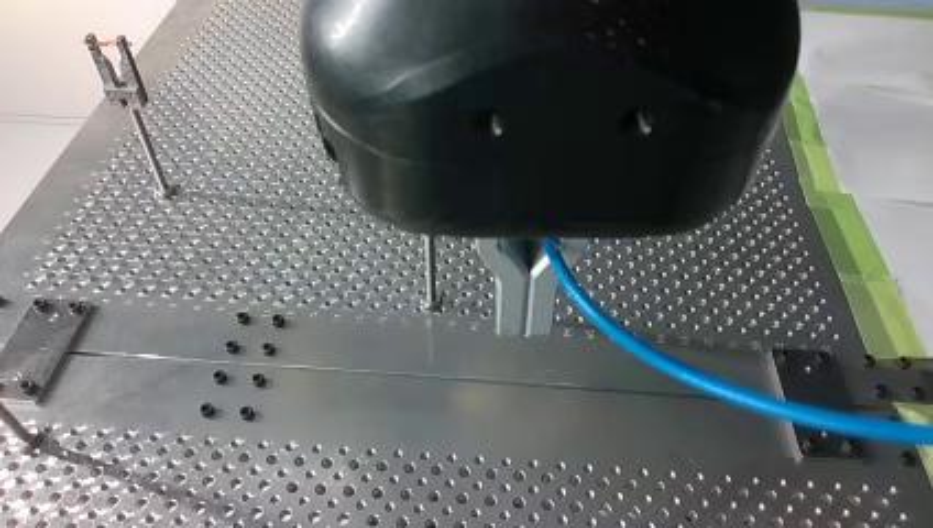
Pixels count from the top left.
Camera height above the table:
45.9 centimeters
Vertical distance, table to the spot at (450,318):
0.0 centimeters
